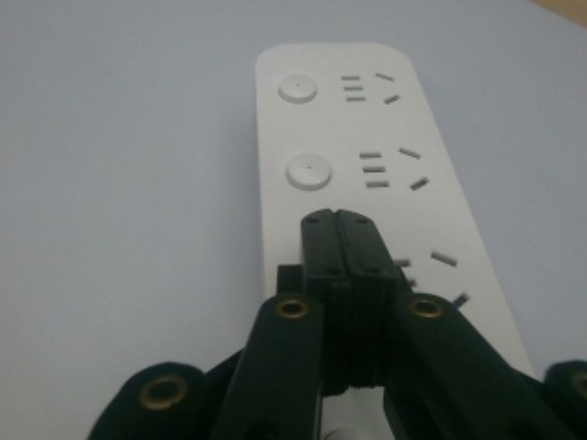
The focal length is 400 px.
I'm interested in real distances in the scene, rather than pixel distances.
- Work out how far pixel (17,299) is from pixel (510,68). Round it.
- about 26 centimeters
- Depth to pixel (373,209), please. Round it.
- about 13 centimeters
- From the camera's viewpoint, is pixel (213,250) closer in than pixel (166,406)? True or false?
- false
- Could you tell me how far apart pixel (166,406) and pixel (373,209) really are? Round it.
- about 9 centimeters
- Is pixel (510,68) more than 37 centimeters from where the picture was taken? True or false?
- false
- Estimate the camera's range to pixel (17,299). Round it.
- about 14 centimeters
